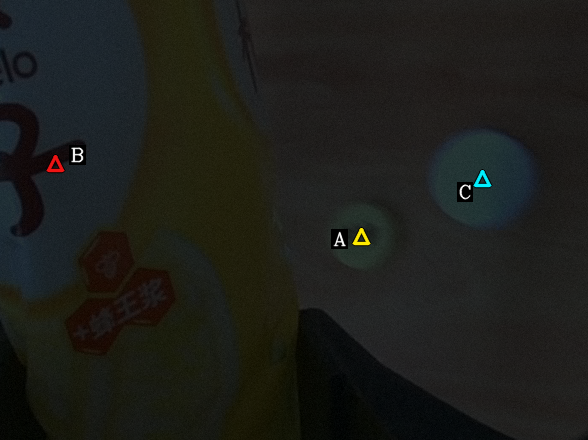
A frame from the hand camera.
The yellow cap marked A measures 3.2cm across.
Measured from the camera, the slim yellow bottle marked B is 8.5cm away.
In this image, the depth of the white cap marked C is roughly 29.1cm.
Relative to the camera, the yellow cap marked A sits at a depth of 32.5cm.
